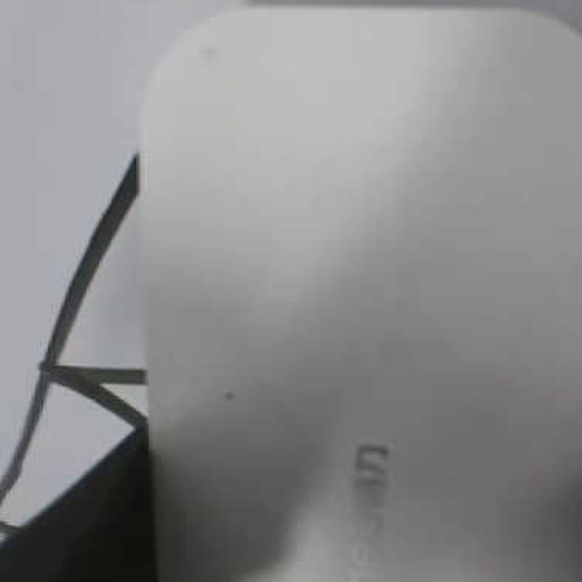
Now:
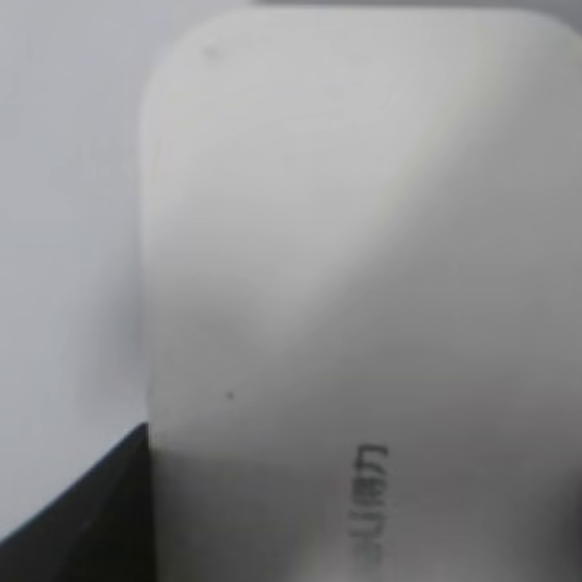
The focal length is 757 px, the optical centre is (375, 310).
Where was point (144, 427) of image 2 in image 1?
on the gripper
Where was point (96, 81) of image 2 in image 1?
out of view
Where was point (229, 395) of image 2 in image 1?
moved
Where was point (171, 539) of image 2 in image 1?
on the gripper
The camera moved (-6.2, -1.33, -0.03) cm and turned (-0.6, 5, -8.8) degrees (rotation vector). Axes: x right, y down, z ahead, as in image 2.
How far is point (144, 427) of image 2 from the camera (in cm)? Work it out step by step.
In image 1: it moves with the camera, so can't triangulate
Estimated depth ≈ 11.2 cm
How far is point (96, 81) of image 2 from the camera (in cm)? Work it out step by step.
In image 1: out of view, so can't triangulate
Estimated depth ≈ 13.8 cm
